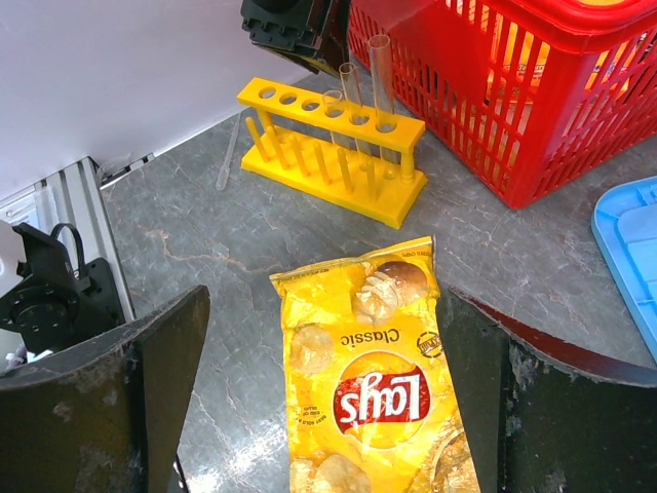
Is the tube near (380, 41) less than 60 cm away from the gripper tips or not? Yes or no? yes
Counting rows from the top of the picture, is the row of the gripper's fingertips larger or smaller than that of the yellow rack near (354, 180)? larger
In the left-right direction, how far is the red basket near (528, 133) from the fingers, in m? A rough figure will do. right 0.17 m
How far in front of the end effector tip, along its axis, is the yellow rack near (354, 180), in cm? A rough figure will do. about 29 cm
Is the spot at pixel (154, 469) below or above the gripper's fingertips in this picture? below
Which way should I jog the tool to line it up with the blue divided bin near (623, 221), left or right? right
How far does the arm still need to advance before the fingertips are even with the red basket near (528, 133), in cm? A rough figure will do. about 20 cm
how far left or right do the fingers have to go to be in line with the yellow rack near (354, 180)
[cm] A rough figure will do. right 4 cm
